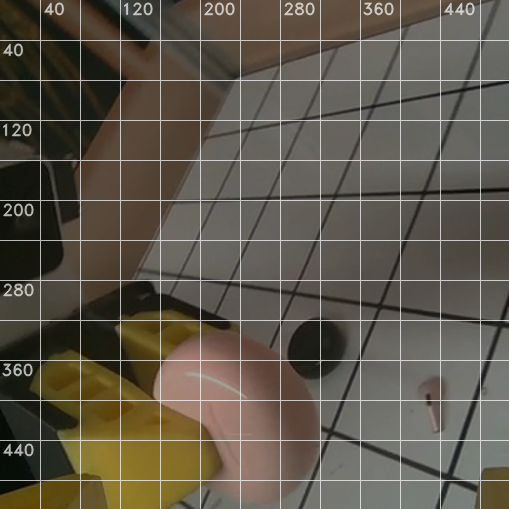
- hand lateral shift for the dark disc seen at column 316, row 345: right 2.6 cm
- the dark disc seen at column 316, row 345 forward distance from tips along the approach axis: 31.8 cm
